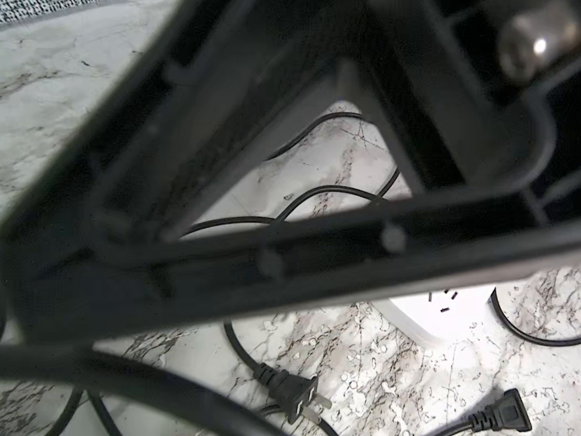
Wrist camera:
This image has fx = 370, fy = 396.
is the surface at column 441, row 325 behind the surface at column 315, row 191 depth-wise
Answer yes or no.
No
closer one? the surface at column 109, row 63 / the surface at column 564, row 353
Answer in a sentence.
It looks like the surface at column 564, row 353 is nearer.
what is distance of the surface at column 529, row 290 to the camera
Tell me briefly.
Maybe 274 mm.
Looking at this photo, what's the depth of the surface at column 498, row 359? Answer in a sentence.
It's about 247 mm away.
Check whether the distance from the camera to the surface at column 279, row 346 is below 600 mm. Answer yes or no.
Yes
